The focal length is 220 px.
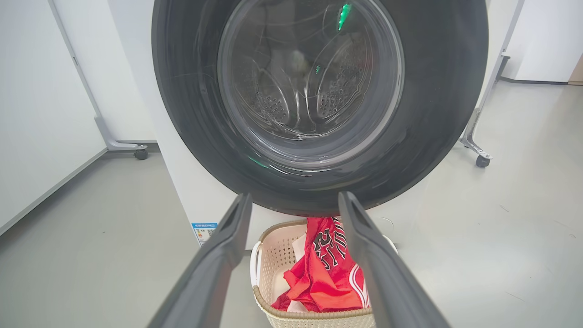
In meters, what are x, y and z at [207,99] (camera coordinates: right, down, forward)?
(-0.148, -0.105, 0.381)

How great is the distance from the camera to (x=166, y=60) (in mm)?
315

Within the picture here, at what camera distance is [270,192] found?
0.45m

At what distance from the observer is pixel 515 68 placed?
229.8cm

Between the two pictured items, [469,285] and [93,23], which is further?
[93,23]

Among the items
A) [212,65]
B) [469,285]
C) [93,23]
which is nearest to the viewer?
[212,65]

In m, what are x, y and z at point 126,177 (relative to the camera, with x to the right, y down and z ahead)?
(-0.726, 0.073, 0.948)

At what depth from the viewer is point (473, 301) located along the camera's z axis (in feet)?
1.62

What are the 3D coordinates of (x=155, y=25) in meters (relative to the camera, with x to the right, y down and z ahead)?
(-0.184, -0.183, 0.287)

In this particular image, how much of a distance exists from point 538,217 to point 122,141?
5.755 feet

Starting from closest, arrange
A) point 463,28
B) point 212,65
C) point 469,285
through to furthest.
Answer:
point 463,28
point 212,65
point 469,285

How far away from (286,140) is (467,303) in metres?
0.56

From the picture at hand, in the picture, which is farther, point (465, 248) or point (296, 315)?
point (465, 248)

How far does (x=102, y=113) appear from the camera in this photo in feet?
3.24

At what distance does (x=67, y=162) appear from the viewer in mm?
840

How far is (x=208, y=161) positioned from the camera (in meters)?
0.42

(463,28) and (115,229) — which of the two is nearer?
(463,28)

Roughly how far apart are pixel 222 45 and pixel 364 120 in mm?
283

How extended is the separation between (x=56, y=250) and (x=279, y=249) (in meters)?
0.70

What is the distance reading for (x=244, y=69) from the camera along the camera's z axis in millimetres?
394

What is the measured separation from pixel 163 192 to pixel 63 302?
422mm

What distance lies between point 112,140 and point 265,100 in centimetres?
104.0

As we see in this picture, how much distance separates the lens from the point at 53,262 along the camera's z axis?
23.60 inches
